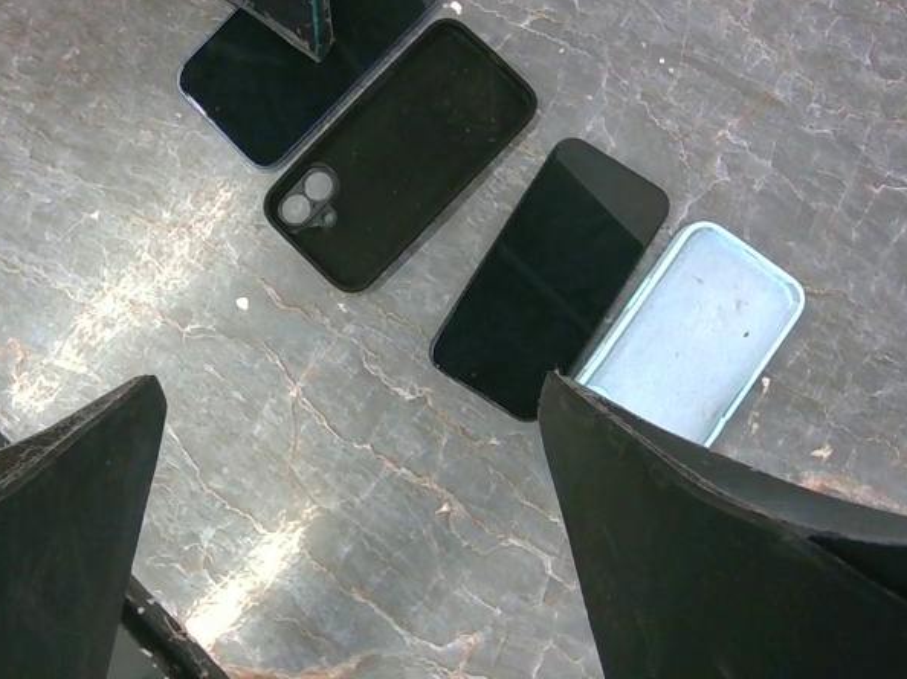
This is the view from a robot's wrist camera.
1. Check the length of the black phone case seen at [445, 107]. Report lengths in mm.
Around 154 mm
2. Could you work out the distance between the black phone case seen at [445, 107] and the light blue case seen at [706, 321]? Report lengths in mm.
Around 183 mm
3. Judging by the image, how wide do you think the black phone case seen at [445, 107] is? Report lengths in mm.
Around 77 mm
